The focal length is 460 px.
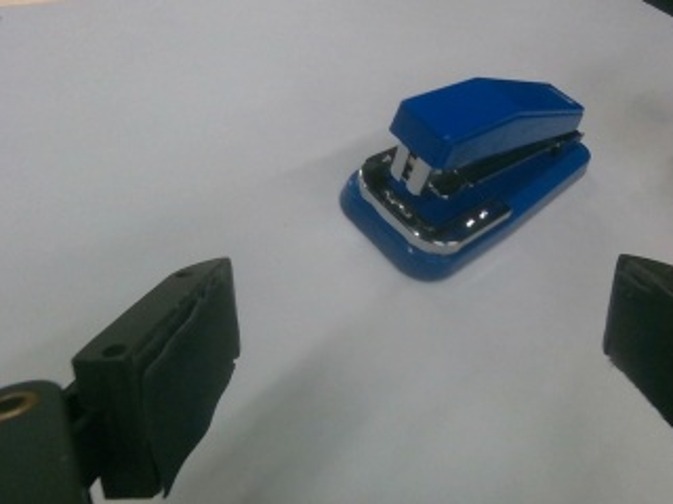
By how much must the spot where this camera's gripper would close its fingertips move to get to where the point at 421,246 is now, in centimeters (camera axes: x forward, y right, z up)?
(5.2, 1.1, 0.8)

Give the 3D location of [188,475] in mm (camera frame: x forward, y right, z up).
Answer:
(118, -37, -57)

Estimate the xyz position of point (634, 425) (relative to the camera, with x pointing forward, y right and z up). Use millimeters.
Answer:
(144, 100, -58)

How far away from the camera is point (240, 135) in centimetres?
20.2

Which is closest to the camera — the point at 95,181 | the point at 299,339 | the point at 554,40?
the point at 299,339

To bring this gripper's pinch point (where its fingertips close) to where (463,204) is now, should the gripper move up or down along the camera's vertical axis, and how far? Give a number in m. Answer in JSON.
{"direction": "up", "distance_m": 0.025}

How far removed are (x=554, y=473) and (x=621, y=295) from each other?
0.074 m

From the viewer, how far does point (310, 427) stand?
0.129 meters

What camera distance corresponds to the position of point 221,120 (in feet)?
0.676

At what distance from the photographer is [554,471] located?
13.1 cm

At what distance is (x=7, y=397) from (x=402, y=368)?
4.16 inches

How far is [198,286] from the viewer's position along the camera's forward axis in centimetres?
8.4

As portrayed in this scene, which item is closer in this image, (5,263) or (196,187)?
(5,263)

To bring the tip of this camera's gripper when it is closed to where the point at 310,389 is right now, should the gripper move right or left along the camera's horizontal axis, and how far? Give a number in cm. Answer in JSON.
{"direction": "left", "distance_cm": 2.8}

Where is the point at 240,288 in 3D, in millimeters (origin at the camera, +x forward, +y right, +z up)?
(154, -31, -12)

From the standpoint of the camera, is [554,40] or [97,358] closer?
[97,358]

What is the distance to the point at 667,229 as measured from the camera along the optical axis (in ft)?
0.697

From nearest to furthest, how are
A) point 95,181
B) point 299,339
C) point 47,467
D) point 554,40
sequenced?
point 47,467 → point 299,339 → point 95,181 → point 554,40

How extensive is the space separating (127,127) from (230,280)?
0.131 meters

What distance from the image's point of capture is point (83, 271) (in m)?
0.149

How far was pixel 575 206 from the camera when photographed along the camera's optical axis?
211mm

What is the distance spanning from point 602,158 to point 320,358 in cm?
20.2

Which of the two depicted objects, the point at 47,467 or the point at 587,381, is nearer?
the point at 47,467

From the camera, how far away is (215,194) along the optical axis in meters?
0.179

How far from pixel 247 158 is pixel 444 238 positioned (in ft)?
0.292

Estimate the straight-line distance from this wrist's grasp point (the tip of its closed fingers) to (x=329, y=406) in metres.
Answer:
0.050

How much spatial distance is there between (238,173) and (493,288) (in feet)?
0.364
